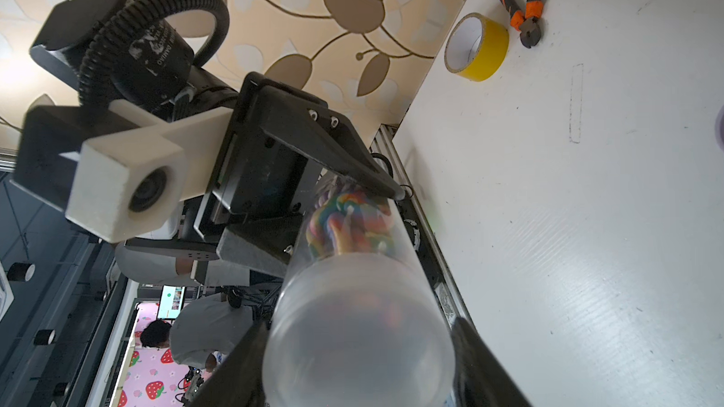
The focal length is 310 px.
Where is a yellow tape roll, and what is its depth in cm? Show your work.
Location: (476, 49)
Edge pixels: (450, 35), (502, 61)
Span in the image = √((502 − 450)² + (61 − 35)²) = 58 px
Actual span ≈ 9.7 cm
Depth = focal length × actual span ÷ span in the image = 310 × 9.7 ÷ 58 = 51.8 cm
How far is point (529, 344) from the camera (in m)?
0.361
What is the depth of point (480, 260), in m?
0.445
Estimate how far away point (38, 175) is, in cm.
10.3
